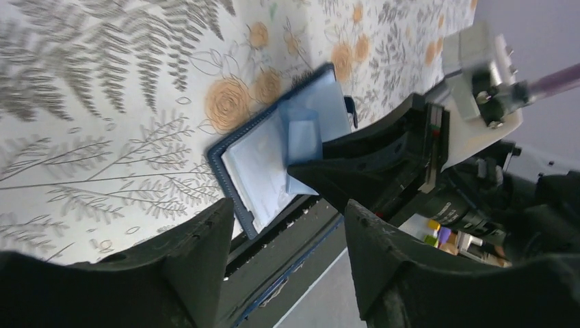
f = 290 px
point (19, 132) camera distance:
0.134 metres.
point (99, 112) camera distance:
0.156 metres.
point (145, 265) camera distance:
0.062 metres.
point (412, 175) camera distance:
0.188 metres.
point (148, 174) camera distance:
0.186 metres.
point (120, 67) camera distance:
0.157 metres.
